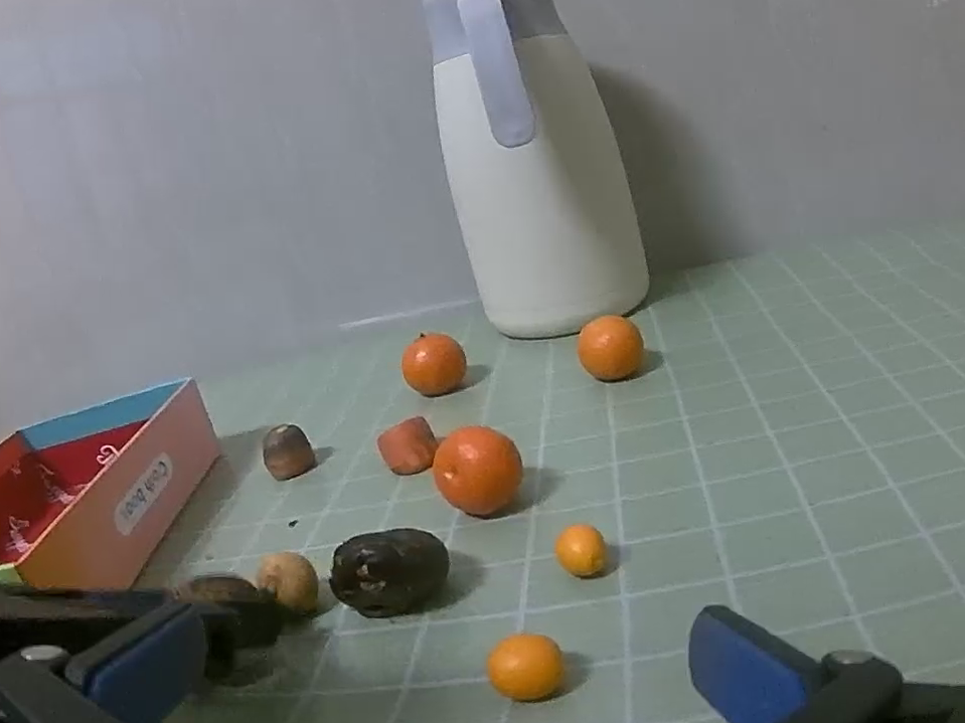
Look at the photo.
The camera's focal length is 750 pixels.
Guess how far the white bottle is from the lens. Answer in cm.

42.5 cm.

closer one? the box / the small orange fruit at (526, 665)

The small orange fruit.

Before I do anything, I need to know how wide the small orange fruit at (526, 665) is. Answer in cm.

2.3 cm.

